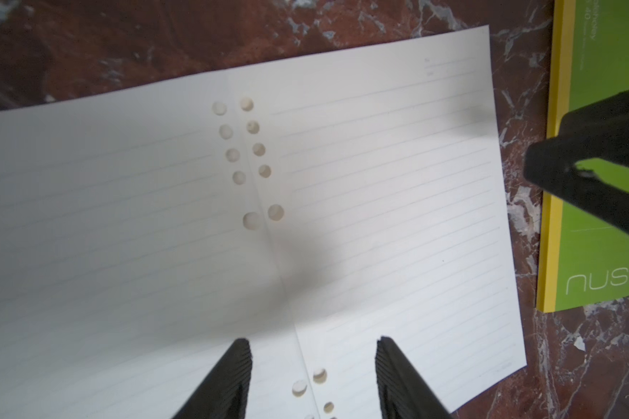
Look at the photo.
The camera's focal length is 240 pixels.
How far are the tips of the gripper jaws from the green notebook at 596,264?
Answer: That's about 22.6 centimetres.
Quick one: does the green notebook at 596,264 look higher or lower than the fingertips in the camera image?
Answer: The green notebook at 596,264 is higher in the camera image.
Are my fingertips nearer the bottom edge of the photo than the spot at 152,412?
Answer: No.
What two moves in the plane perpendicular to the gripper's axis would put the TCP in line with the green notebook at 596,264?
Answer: It's 21.0 centimetres right and 2.4 centimetres down.
